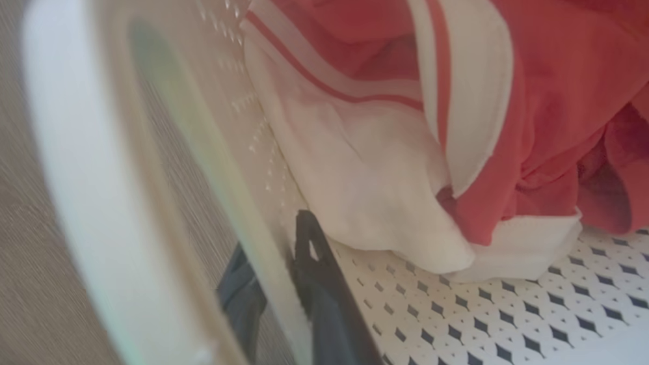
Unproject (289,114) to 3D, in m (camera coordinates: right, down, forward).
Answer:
(-0.016, -0.031, 0.143)

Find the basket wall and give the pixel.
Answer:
(92,184)

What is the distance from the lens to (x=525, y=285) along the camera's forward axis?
163mm

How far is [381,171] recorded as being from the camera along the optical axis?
0.447 ft

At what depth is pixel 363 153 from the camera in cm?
13.9

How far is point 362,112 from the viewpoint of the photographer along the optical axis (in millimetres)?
140

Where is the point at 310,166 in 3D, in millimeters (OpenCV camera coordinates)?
(-7, -7, 144)

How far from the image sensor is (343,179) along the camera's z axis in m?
0.143

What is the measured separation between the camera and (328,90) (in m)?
0.142

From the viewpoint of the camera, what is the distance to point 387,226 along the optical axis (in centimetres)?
14.0

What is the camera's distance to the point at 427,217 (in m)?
0.132
